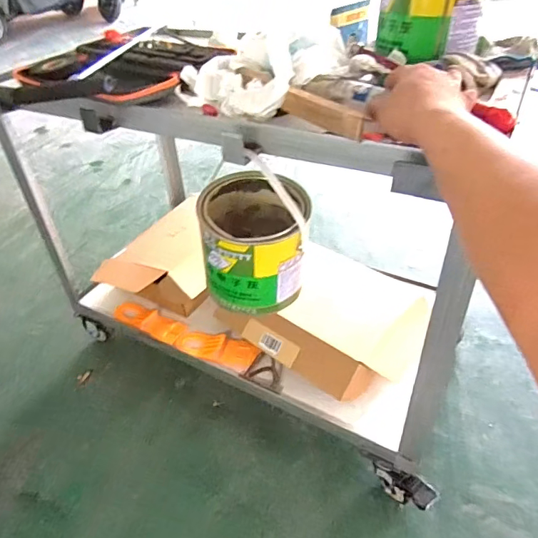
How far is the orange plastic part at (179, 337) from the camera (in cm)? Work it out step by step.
Edges: (114, 310), (254, 361)
Real span ~ 35.7 cm
Span in pixels = sqrt((254 - 114)**2 + (361 - 310)**2) = 149 px
Focal length ~ 440 px
Depth = focal length * real span / span in pixels = 440 * 35.7 / 149 = 105.4 cm
